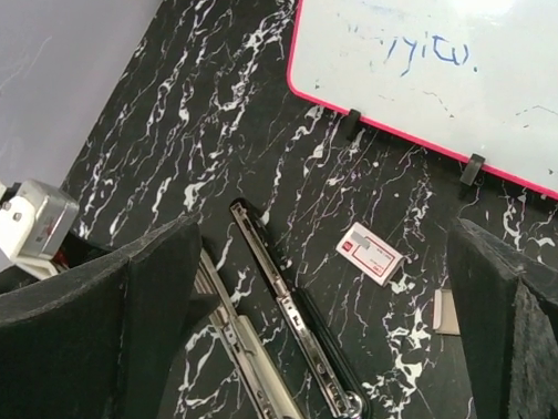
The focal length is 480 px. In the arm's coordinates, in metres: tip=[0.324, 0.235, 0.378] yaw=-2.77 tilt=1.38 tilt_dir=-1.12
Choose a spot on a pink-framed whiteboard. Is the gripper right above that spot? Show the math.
Pink-framed whiteboard: pixel (508, 23)
Going straight down, the gripper lands at: (476, 360)
Gap right in the image ≈ 0.083 m
Gap up in the image ≈ 0.271 m
Image right, in the arm's axes = (cos(yaw), sin(yaw)) = (cos(-2.77), sin(-2.77)) = (-0.932, -0.363)
Image up, in the arm's axes = (-sin(yaw), cos(yaw)) = (0.363, -0.932)
Move = gap right × image right + gap up × image up = 0.083 × (-0.932, -0.363) + 0.271 × (0.363, -0.932) = (0.021, -0.283) m
New position = tip + move = (0.324, 0.235) + (0.021, -0.283) = (0.345, -0.048) m
Distance to move = √(0.021² + (-0.283)²) = 0.284 m
Lined up (within 0.02 m)? 0.284 ≥ 0.02, so no
